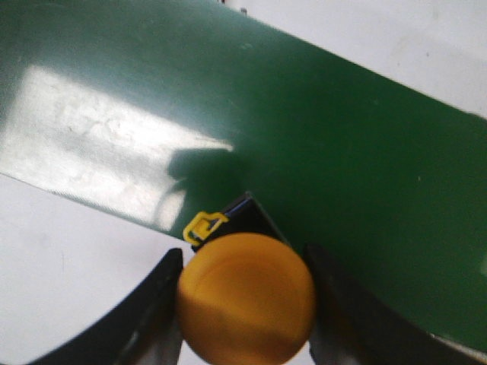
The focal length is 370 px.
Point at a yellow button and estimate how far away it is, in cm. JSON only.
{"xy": [246, 302], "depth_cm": 9.2}
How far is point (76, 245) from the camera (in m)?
0.30
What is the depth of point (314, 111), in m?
0.24
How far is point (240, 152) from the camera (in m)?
0.23
